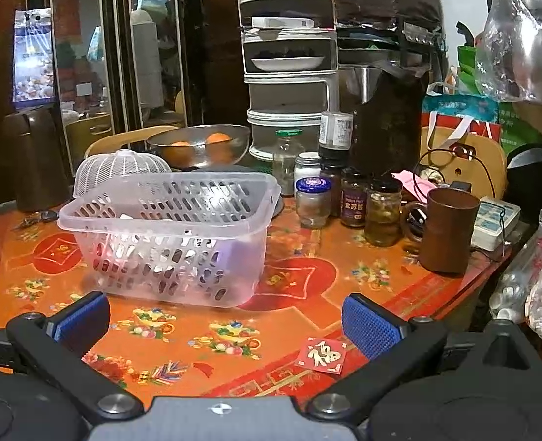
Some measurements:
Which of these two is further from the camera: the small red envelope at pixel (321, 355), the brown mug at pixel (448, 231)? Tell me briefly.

the brown mug

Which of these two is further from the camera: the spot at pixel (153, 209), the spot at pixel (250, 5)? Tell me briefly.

the spot at pixel (250, 5)

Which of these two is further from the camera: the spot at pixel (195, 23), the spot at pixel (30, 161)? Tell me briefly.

the spot at pixel (195, 23)

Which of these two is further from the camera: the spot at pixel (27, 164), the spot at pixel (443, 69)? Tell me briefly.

the spot at pixel (443, 69)

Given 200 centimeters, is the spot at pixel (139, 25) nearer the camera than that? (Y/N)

Y

